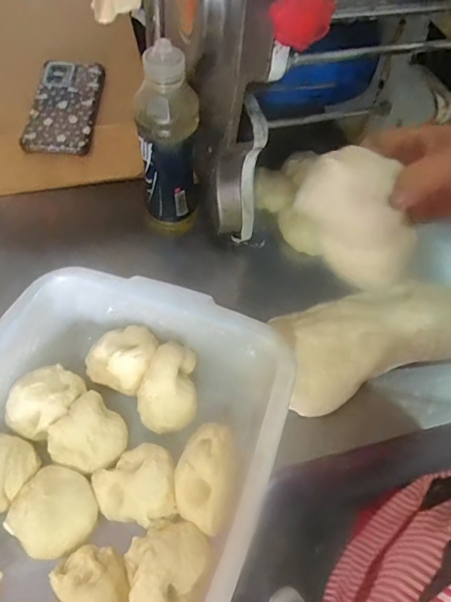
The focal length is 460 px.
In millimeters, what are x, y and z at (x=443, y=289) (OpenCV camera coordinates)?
(251, -13, 534)

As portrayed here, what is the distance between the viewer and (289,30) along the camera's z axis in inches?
12.95

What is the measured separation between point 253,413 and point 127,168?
12.79 inches

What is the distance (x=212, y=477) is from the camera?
1.258 feet

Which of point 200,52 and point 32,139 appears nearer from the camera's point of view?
point 200,52

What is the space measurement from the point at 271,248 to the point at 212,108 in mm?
193

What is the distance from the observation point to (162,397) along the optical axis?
17.00 inches

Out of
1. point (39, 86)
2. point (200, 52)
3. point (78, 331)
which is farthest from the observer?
point (39, 86)

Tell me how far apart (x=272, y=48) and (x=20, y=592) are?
19.39 inches

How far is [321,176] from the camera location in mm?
288

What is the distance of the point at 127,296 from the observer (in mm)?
445

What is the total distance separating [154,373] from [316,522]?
86.6 centimetres

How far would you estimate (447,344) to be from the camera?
49.6 cm

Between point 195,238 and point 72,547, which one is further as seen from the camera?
point 195,238

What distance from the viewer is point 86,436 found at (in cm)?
42.0

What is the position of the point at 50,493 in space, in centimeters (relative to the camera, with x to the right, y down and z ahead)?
(-14.8, 16.3, 39.0)

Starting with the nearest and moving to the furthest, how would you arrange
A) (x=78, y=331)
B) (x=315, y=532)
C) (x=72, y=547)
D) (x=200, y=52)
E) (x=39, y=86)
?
(x=72, y=547) < (x=200, y=52) < (x=78, y=331) < (x=39, y=86) < (x=315, y=532)

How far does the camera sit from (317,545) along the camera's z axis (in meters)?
1.112

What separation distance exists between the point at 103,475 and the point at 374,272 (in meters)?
0.286

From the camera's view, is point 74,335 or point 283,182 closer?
point 74,335

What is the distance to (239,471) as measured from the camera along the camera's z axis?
0.395 metres

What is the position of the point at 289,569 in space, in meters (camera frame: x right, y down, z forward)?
(0.154, 0.641, 1.102)

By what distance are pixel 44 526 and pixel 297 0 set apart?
1.444ft
